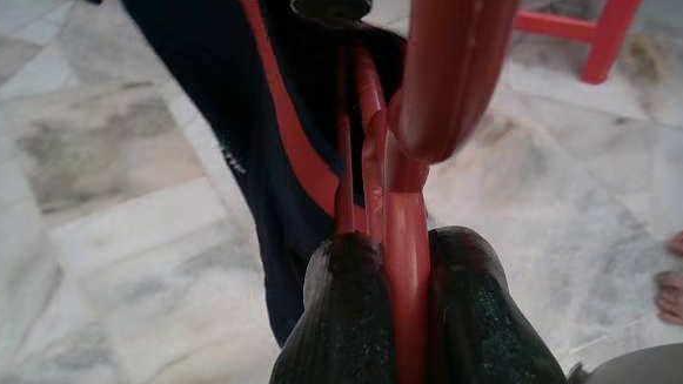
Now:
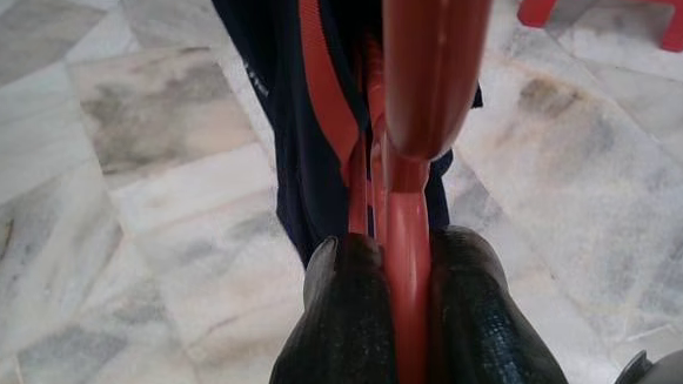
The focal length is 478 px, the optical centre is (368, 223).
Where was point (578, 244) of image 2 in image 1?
[520, 264]
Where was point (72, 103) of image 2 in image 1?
[5, 141]
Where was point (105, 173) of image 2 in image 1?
[43, 211]
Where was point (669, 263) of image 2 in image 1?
[601, 278]
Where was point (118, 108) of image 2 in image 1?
[56, 145]
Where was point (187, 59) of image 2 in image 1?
[130, 94]
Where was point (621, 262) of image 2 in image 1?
[559, 279]
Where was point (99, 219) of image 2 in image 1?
[37, 260]
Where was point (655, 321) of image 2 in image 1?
[593, 333]
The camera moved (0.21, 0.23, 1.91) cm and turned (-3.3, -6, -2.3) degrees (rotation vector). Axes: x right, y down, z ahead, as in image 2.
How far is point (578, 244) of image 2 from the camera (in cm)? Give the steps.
Same point in image 1: (520, 264)
Lens distortion: small
With the camera's turn undone = (520, 264) rotated by (3.3, 6, 2.3) degrees = (575, 245)
Shift in x = 575 − 578 = -3 px, too small to triangulate
Depth ≈ 85.8 cm
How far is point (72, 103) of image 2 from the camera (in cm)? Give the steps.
Same point in image 1: (5, 141)
Lens distortion: small
With the camera's turn undone = (5, 141) rotated by (3.3, 6, 2.3) degrees = (78, 106)
Shift in x = 78 − 72 = 6 px, too small to triangulate
Depth ≈ 106.7 cm
